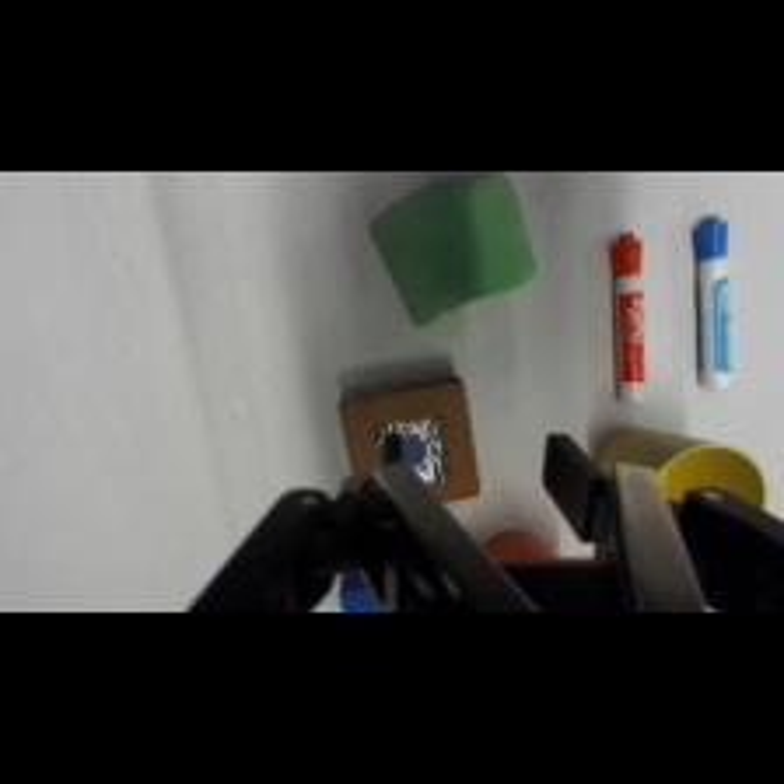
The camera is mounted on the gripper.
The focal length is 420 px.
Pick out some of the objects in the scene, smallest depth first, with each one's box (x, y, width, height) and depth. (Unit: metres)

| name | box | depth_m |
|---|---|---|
| green block | [371, 175, 165, 151] | 0.295 |
| brown square block | [340, 378, 140, 126] | 0.299 |
| blue object | [402, 434, 25, 35] | 0.304 |
| blue object | [693, 217, 35, 45] | 0.312 |
| blue marker | [693, 217, 39, 171] | 0.312 |
| red marker | [612, 234, 36, 168] | 0.316 |
| yellow cup | [598, 427, 168, 81] | 0.334 |

